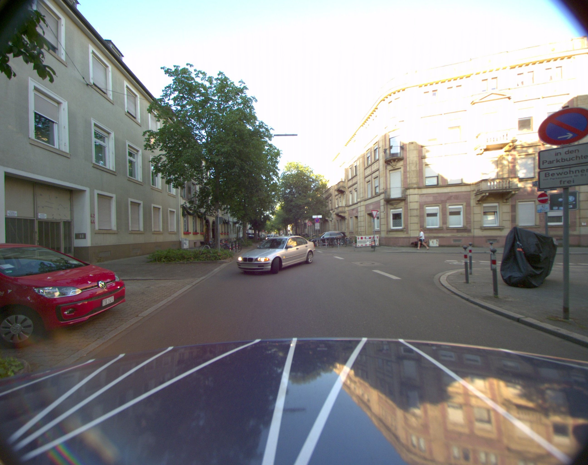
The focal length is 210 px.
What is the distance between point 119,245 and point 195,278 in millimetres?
7765

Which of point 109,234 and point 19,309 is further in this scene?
point 109,234

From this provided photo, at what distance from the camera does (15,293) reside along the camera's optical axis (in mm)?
2947

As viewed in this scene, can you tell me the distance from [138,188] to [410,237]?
70.1ft

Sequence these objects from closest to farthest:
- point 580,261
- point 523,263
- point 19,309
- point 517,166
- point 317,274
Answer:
point 19,309
point 523,263
point 317,274
point 580,261
point 517,166

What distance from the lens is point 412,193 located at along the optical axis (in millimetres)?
17673

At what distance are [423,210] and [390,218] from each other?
8.68ft

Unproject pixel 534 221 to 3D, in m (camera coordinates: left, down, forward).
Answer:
(-18.14, -1.04, 15.65)

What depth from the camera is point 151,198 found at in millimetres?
15763

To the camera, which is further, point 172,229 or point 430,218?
point 172,229

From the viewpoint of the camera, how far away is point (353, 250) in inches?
715

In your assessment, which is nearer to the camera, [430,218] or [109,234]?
[109,234]

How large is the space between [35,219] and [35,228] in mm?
382

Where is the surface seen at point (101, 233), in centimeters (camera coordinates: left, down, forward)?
(1039, -5, 1106)

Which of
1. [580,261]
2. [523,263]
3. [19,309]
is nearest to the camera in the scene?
[19,309]

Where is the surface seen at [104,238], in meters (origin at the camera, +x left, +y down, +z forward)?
(10.45, 0.19, 11.30)

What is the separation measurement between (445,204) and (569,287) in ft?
43.4

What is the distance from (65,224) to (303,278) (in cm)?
1170

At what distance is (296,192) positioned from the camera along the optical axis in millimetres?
37881

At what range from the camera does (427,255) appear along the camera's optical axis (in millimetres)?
13332

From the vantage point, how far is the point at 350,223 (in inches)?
1130

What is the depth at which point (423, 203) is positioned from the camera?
1764 cm

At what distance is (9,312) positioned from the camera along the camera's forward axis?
2818mm
